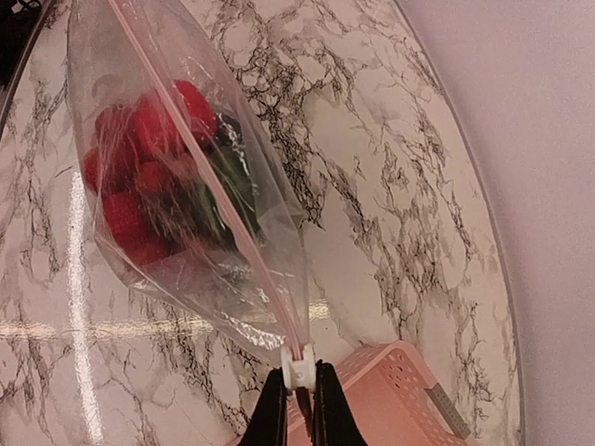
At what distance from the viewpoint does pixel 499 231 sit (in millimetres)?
424

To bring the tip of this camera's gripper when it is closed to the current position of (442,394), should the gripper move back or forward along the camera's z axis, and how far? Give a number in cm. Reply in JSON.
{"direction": "forward", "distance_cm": 15.3}

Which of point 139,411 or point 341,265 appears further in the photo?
point 341,265

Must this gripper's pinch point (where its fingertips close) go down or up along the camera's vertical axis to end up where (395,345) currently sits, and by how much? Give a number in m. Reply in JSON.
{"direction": "down", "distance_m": 0.056}

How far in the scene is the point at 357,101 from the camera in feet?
1.427

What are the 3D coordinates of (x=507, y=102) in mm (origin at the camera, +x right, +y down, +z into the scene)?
(333, -180, 389)

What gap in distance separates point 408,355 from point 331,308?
0.346 feet

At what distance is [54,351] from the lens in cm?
25.5

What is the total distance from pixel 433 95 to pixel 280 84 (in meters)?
0.269

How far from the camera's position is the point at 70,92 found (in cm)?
33.6

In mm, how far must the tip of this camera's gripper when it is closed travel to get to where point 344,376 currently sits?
196

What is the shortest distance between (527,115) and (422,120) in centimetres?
16.8

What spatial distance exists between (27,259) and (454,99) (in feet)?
2.228

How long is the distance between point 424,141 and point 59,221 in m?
0.498

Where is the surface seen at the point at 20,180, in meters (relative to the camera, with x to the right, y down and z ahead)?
(-0.334, -0.049, 0.297)

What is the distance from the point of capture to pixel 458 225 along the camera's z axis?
40.8 centimetres

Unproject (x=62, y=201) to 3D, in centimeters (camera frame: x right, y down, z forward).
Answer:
(-26.2, -2.2, 30.5)

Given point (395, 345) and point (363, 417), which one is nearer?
point (395, 345)

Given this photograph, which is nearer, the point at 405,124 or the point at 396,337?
the point at 396,337

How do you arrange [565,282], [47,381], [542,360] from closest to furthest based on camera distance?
[47,381] < [565,282] < [542,360]

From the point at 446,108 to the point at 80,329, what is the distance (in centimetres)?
61.1

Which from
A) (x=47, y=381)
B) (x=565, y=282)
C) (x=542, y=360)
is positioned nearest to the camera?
(x=47, y=381)

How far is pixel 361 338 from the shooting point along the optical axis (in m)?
0.331

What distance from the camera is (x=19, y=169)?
11.84 inches

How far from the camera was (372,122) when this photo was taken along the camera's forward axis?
429 millimetres

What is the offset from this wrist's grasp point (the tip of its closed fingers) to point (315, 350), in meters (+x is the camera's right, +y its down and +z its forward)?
(0.026, 0.085, 0.223)

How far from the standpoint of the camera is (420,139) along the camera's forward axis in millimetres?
440
